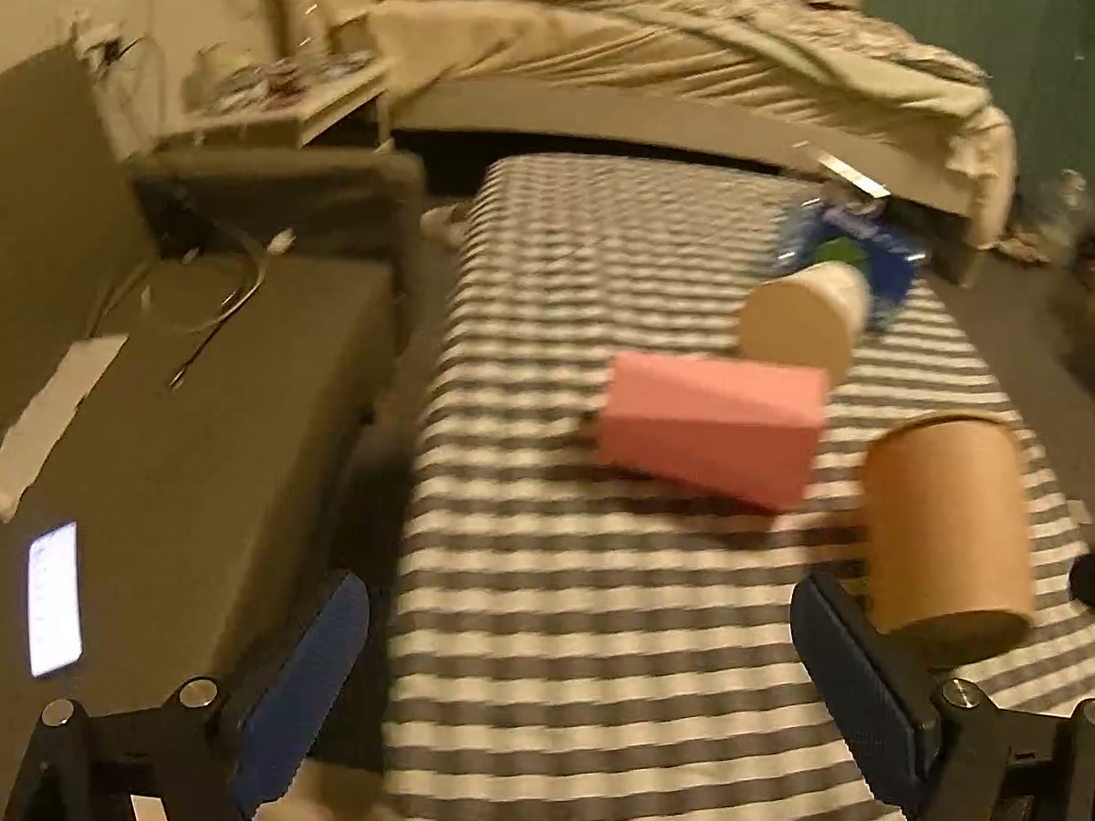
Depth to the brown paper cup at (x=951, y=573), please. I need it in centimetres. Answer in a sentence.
The brown paper cup at (x=951, y=573) sits 16.5cm from the camera.

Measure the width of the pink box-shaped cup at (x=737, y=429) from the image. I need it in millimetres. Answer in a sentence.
The span of the pink box-shaped cup at (x=737, y=429) from edge to edge is 57mm.

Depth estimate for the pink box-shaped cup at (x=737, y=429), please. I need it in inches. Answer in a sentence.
The distance between the lens and the pink box-shaped cup at (x=737, y=429) is 8.9in.

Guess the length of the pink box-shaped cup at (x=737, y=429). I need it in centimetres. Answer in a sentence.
In real life, the pink box-shaped cup at (x=737, y=429) is about 9.1cm long.

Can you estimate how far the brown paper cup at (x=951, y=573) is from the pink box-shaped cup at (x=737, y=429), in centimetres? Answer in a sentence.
The vector from the pink box-shaped cup at (x=737, y=429) to the brown paper cup at (x=951, y=573) has a length of 10.5cm.

